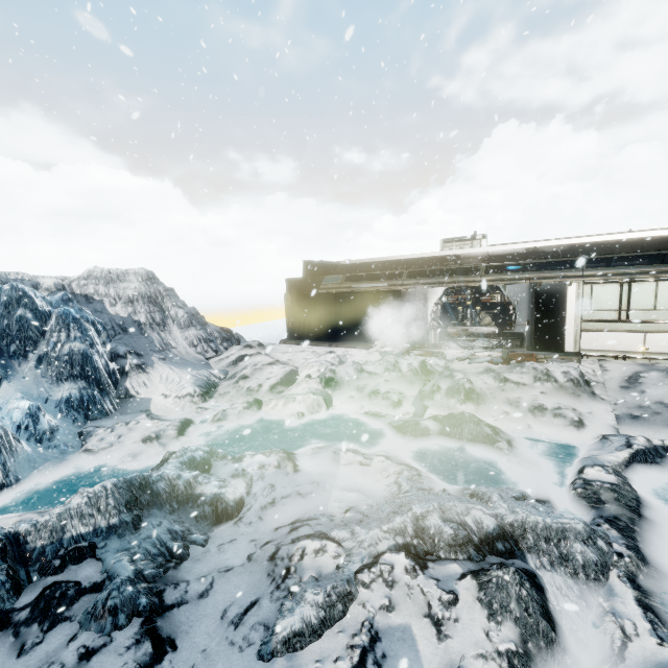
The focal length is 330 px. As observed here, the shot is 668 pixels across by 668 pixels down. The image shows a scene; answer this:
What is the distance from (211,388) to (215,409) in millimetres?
1832

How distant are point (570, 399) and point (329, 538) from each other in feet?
27.9

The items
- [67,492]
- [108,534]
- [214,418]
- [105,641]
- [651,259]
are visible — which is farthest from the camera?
[651,259]

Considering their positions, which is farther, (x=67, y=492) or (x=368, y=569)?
(x=67, y=492)

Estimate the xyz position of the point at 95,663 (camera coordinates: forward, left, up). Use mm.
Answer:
(3631, 2593, -3580)

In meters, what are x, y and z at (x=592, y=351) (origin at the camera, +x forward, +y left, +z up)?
(12.52, -9.69, -0.65)

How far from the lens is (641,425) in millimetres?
8625

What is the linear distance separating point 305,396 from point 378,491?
5.15m

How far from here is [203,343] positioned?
17.6 m

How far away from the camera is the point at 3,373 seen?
11203 mm

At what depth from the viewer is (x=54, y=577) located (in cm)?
449

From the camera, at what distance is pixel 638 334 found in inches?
463

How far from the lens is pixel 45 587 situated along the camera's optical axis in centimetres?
438

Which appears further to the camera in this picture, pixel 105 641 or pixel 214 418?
pixel 214 418

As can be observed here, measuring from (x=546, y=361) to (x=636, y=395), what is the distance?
3.05 metres

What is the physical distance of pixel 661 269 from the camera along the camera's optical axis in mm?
11578

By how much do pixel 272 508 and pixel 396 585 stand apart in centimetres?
288

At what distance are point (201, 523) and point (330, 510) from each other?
232cm

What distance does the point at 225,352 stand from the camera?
17484 mm

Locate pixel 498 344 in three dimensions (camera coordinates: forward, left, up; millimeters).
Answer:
(14797, -7283, -486)

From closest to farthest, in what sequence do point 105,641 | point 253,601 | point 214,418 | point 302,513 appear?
point 105,641
point 253,601
point 302,513
point 214,418

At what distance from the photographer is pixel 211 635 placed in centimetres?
411

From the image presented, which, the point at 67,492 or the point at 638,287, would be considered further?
the point at 638,287
